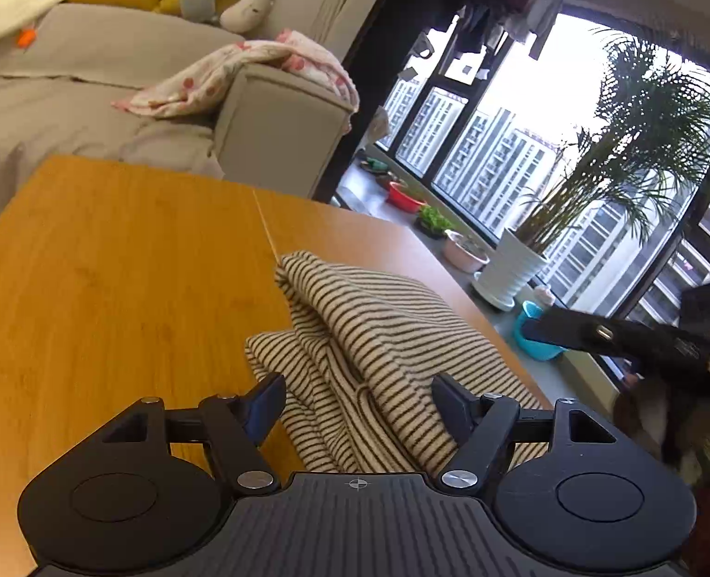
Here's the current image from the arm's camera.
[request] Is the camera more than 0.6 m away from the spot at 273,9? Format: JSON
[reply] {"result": true}
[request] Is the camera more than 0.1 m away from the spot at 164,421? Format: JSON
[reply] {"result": false}
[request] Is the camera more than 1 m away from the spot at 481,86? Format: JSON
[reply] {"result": true}
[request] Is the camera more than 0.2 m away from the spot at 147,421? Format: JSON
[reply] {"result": false}
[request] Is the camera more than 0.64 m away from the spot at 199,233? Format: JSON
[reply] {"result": false}
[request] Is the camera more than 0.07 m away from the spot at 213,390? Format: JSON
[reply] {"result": true}
